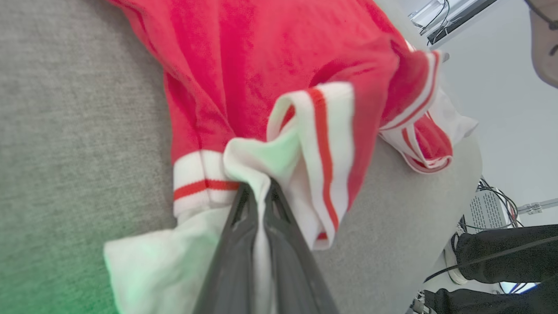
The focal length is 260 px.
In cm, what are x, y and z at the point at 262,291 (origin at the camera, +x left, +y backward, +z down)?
(0.4, -6.8, 3.4)

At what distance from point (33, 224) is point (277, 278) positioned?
0.239 ft

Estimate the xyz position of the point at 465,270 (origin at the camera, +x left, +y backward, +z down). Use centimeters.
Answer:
(-56.5, -83.2, 34.7)

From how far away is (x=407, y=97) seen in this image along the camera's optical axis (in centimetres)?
11.8

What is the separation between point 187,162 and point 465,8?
1.80 m

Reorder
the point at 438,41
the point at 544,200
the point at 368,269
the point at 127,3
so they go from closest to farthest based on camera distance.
the point at 127,3
the point at 368,269
the point at 544,200
the point at 438,41

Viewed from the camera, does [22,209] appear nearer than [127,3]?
Yes

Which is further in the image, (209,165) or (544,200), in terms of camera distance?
(544,200)

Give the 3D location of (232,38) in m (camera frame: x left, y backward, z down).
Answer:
(0.025, -0.137, -0.064)

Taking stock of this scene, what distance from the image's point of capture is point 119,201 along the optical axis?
0.09 metres

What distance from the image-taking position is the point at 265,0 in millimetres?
164

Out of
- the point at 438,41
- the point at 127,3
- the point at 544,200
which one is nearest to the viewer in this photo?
the point at 127,3

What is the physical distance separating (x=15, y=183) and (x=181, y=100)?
0.06 meters

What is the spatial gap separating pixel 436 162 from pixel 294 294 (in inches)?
8.56

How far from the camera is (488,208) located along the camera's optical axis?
108.5 cm

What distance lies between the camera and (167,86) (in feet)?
0.34

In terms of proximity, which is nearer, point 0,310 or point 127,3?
point 0,310

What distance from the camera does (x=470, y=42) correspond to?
1.25 metres

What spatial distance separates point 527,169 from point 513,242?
0.58m

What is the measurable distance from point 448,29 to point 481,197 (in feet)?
3.04

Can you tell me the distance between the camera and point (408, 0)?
1149 mm

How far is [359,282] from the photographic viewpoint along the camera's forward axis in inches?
6.33

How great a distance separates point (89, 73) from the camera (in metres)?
0.09
